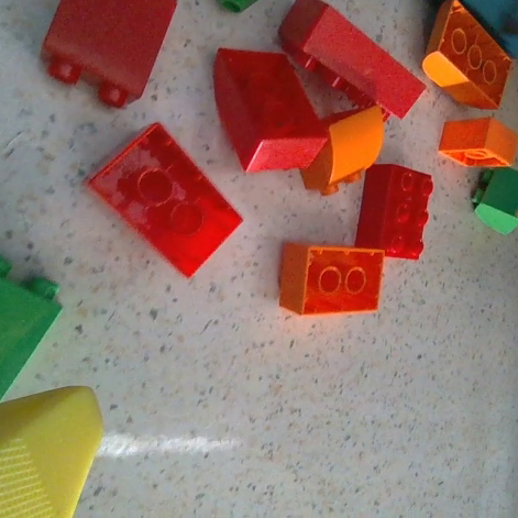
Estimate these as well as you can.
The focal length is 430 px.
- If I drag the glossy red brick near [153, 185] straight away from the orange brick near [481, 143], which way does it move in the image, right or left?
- Left.
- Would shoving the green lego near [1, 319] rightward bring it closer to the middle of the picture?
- Yes.
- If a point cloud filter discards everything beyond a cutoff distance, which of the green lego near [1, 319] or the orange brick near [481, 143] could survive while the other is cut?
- The green lego.
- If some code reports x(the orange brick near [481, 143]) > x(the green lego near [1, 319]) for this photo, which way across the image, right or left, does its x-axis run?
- Right.
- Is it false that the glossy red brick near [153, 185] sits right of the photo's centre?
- Yes.
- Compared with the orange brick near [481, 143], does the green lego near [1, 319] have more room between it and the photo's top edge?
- Yes.
